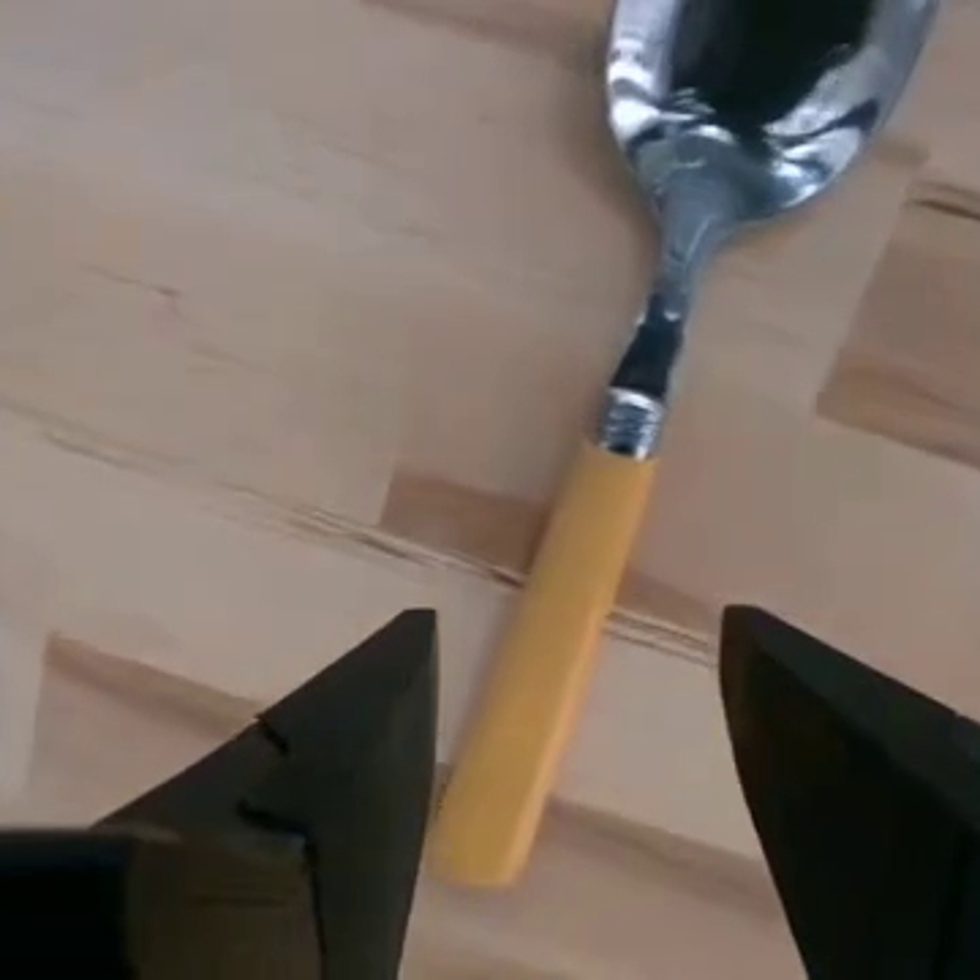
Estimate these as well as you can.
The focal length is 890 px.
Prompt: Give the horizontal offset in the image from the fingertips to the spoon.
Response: 2.5 cm to the right

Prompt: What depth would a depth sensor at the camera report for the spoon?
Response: 12.7 cm

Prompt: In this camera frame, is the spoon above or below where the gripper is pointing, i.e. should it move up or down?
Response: up

